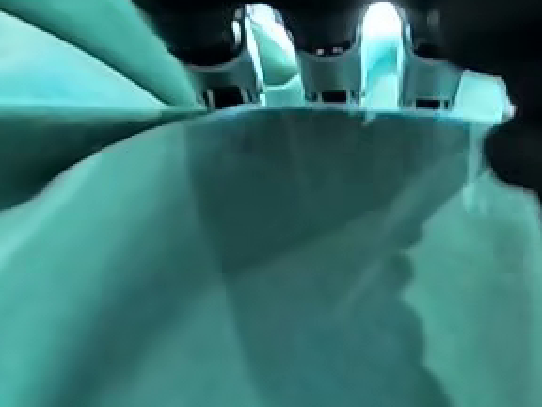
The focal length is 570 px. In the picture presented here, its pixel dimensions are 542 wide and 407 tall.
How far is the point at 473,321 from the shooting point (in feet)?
0.32

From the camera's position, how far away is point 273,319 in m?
0.11

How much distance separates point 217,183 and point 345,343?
45 mm

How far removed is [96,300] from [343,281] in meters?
0.05

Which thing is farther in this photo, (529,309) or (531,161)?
(529,309)

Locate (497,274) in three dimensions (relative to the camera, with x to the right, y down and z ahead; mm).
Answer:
(43, 13, 102)

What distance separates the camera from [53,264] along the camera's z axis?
0.12 m

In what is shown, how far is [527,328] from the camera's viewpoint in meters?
0.09

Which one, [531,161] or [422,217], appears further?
[422,217]

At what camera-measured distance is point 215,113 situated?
0.452ft

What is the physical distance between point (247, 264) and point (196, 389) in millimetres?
26

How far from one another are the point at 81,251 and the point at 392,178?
63 mm

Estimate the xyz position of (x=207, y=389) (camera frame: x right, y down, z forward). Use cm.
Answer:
(-1.1, 3.3, 10.2)

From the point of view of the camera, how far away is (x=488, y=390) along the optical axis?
0.09m

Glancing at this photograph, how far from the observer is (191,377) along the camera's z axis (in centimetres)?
10.4

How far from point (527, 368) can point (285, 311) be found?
46mm

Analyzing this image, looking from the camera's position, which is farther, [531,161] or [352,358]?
[352,358]

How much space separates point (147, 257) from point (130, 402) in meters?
0.03

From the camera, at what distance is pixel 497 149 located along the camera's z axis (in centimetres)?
6.1

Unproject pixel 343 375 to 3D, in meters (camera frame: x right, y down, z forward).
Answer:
(0.013, 0.031, 0.098)

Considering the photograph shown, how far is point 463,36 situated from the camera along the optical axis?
0.06m
